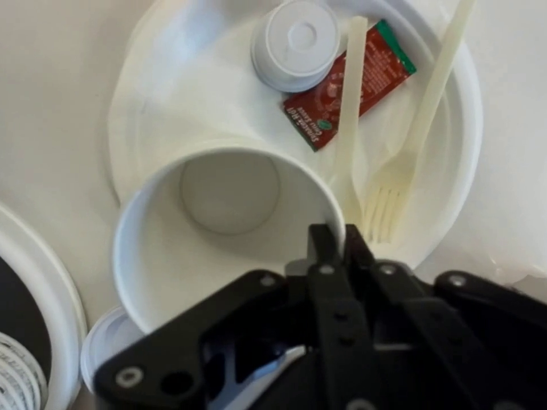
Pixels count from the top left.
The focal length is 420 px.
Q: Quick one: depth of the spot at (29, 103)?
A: About 0.242 meters.
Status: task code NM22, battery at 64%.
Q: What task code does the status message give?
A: The task code is NM22.
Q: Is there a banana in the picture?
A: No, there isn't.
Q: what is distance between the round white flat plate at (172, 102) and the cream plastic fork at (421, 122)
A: About 0.150 meters.
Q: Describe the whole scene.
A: A black gripper reaches in from the bottom of the view, at the rim of an empty white cup. Behind the cup is a round white plate holding a small white container, a red packet and pale plastic cutlery. Part of another round white object with a dark inside shows at the left, all on a pale surface.
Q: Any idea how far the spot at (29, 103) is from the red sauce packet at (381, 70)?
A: About 0.210 meters.
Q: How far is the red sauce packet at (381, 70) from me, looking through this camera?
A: About 0.254 meters.
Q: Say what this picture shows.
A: A black gripper is at the rim of a white cup, next to a white plate with plastic cutlery, a red packet and a small white container on it.
